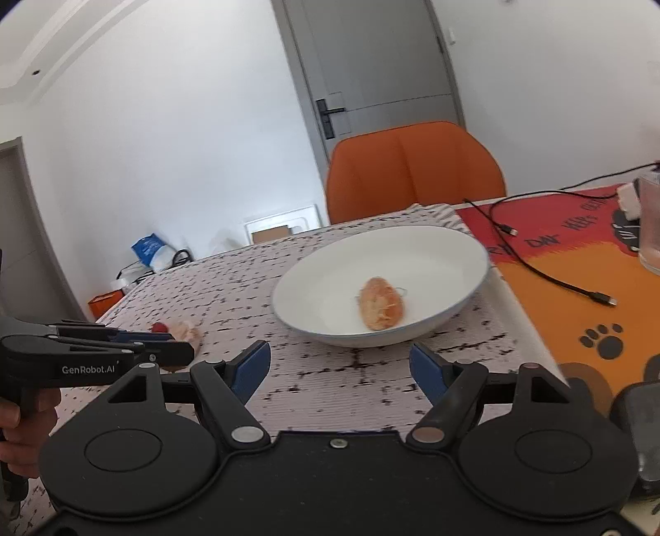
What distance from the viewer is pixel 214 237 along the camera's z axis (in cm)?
191.8

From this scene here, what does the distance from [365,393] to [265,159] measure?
1726mm

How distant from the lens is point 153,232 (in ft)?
6.317

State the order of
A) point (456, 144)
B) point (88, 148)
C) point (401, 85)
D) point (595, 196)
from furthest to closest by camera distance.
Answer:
1. point (88, 148)
2. point (401, 85)
3. point (456, 144)
4. point (595, 196)

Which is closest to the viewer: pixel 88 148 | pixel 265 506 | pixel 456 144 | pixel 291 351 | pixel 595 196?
pixel 265 506

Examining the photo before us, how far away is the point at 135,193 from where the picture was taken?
1803mm

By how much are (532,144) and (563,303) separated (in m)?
0.989

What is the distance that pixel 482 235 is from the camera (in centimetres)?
38.3

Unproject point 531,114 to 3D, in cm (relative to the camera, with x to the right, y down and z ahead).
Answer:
(68.3, -56.2, 82.4)

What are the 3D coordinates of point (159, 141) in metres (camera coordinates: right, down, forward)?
(-1.177, -0.863, 1.645)

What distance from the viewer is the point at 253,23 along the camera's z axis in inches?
51.70

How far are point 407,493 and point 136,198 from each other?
93.36 inches

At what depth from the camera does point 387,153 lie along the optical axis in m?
0.779

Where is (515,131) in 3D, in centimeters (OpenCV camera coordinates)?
(71.0, -57.1, 100.0)

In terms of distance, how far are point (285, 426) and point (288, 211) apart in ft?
5.634

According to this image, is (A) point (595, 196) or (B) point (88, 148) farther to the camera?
(B) point (88, 148)

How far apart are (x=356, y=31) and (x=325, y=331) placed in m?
1.757

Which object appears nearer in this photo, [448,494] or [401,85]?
[448,494]

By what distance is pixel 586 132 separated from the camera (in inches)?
22.42

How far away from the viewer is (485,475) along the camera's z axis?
0.041 metres

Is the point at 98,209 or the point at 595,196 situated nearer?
the point at 595,196

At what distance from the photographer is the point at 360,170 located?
0.758 metres

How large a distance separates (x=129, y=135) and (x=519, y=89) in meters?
2.274
